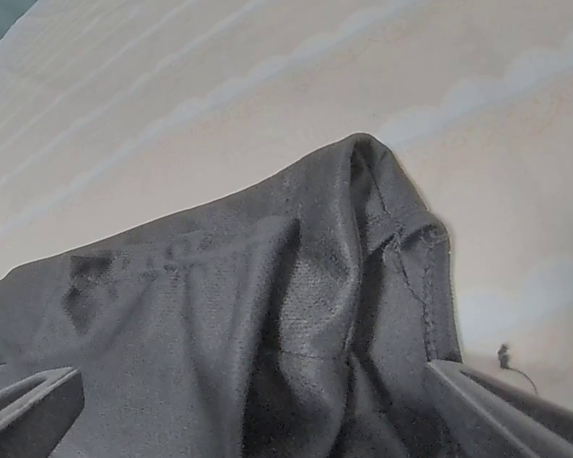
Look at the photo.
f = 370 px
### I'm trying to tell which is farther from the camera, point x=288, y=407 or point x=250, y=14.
Point x=250, y=14

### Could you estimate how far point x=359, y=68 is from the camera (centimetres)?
Approx. 16.8 cm

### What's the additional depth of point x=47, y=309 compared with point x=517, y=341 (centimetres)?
Approx. 9.7 cm

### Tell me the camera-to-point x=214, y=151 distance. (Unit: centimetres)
Approx. 19.4 cm

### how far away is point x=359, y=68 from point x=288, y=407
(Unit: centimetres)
Approx. 14.6 cm

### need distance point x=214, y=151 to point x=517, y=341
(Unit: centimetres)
Approx. 15.9 cm

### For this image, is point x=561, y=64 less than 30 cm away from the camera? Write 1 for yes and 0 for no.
1

